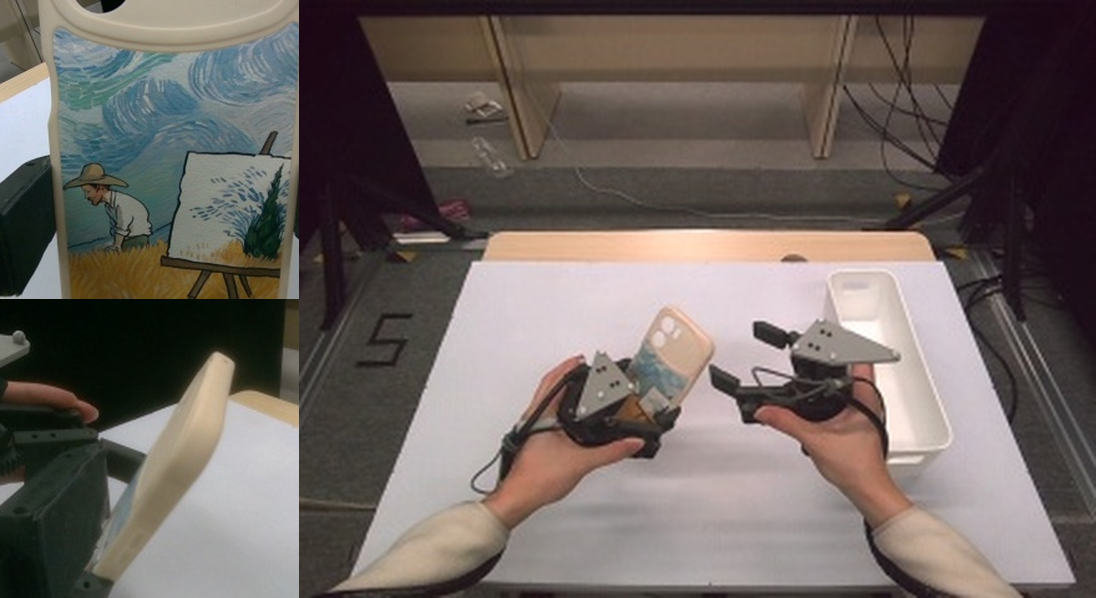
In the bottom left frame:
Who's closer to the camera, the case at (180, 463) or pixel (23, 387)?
case at (180, 463)
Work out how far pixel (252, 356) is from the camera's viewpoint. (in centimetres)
147
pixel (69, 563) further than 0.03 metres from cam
yes
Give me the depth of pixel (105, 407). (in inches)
45
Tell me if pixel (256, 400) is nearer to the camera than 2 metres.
yes
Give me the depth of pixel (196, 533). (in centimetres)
33
